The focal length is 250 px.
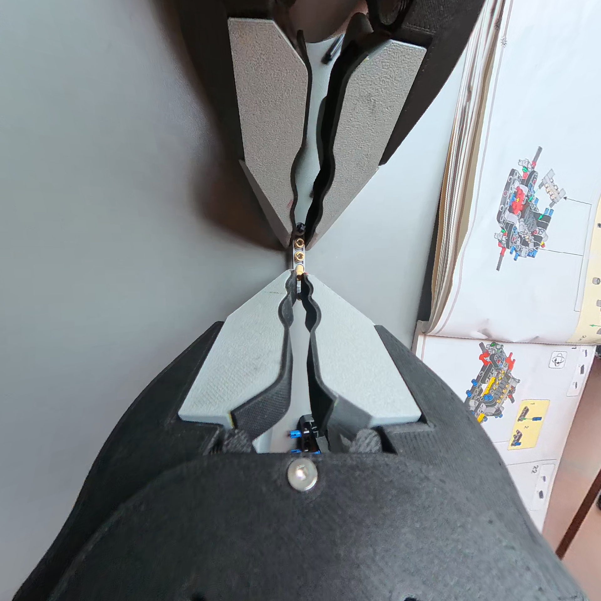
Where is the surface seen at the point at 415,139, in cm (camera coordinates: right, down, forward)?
(7.7, -10.7, 16.8)

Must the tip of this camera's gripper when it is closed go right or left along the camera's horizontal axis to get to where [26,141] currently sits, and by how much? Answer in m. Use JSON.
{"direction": "left", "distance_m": 0.139}

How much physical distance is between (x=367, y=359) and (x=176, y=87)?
17.0 centimetres

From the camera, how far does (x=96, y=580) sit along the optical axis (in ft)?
0.123

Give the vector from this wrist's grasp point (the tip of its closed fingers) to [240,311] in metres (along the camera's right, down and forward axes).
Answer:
(-0.024, 0.018, -0.051)

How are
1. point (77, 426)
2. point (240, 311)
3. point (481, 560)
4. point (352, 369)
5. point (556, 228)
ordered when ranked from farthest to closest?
point (556, 228)
point (77, 426)
point (240, 311)
point (352, 369)
point (481, 560)

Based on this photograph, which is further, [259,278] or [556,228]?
[556,228]

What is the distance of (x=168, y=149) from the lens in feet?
0.464

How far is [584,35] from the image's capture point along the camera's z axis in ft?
0.573

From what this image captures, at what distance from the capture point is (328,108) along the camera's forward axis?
0.101 metres

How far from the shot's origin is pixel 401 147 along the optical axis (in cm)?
16.7

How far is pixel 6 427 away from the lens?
0.500 feet

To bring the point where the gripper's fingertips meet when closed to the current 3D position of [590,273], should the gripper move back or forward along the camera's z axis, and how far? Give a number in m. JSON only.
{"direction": "forward", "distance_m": 0.054}

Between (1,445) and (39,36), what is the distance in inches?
8.87

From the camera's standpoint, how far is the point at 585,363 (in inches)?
9.32

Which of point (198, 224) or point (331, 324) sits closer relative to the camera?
point (331, 324)

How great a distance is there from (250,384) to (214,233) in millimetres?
112

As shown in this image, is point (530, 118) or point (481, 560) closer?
point (481, 560)

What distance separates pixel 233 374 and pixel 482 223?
0.627 ft

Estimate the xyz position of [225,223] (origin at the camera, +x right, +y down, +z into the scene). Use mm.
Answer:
(-46, -47, 155)

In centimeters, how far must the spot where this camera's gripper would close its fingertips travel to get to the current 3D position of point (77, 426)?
17.1

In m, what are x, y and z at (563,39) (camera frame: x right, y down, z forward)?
(0.179, -0.178, 0.172)

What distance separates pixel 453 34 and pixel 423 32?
0.010 metres

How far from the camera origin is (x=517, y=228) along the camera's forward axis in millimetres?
188

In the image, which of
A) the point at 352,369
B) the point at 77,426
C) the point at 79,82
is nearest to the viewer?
the point at 352,369

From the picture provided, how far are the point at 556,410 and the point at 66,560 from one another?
1.163ft

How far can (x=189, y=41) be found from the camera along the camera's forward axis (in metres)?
0.076
